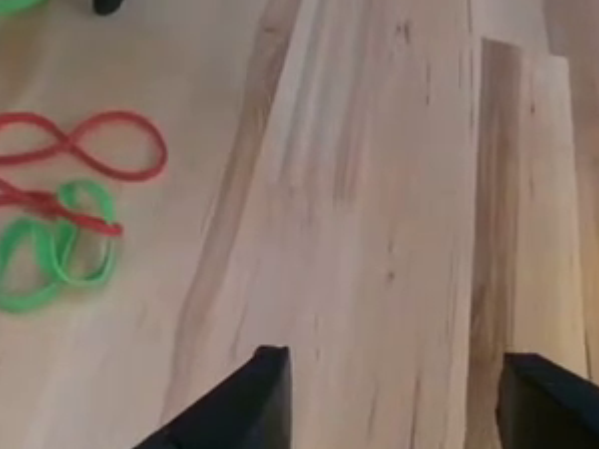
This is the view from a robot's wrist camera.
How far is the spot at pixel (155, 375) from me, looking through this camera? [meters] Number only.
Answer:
0.203
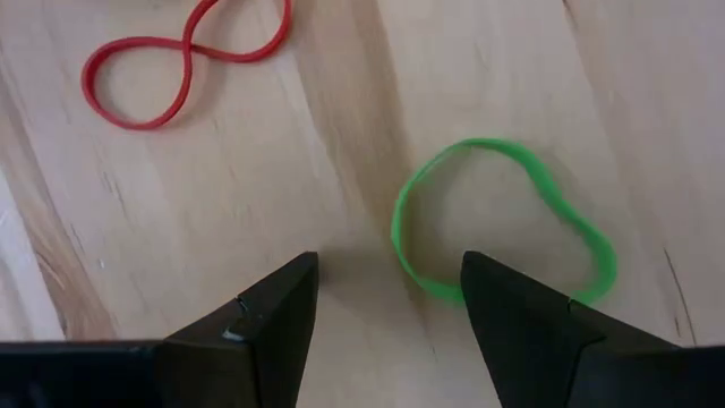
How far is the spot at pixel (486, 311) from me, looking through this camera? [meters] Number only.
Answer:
0.090
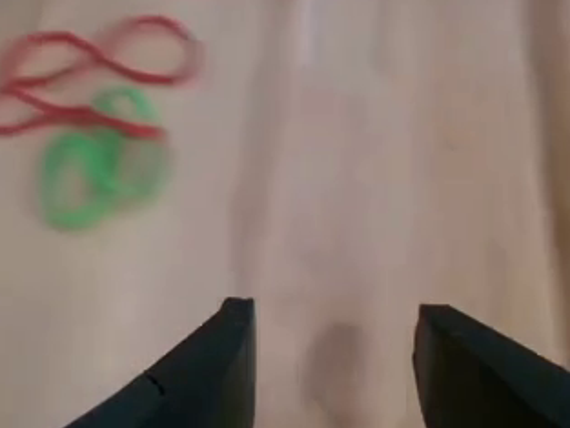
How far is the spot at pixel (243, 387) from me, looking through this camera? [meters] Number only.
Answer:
0.087
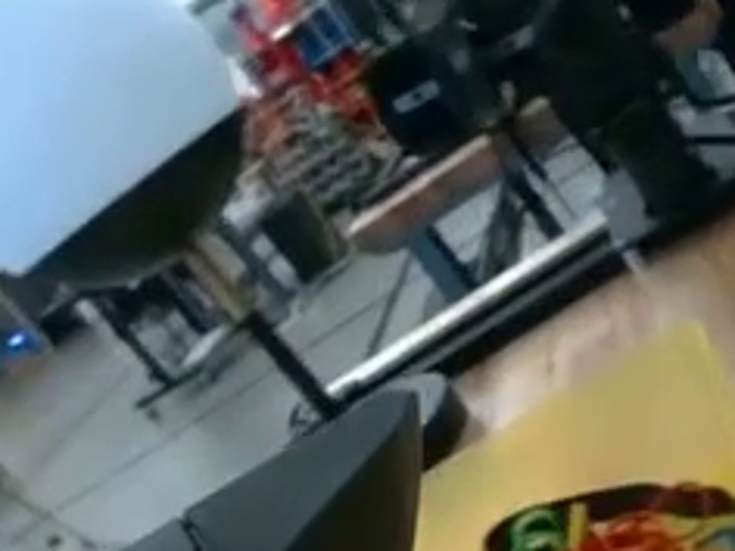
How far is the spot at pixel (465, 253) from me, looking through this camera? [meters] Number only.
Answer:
2.153
